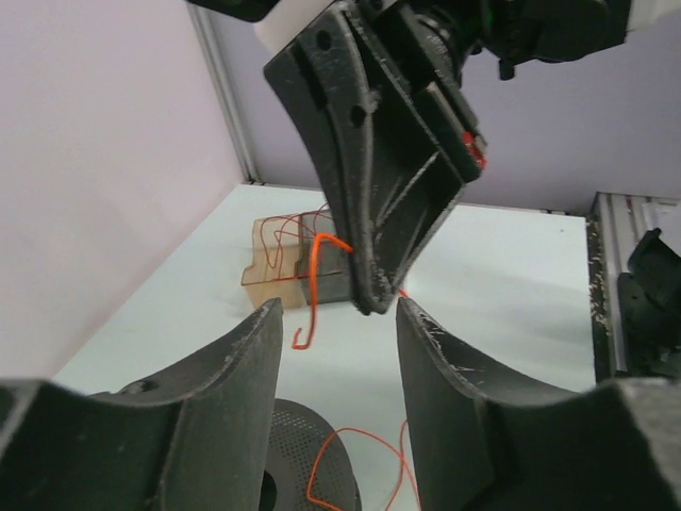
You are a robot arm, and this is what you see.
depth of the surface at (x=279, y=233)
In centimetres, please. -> 73.1cm
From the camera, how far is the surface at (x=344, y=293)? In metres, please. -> 0.619m
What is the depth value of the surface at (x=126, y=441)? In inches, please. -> 1.9in
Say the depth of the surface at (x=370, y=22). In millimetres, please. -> 178mm
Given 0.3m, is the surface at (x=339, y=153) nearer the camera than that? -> yes
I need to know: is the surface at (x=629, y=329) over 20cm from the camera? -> yes
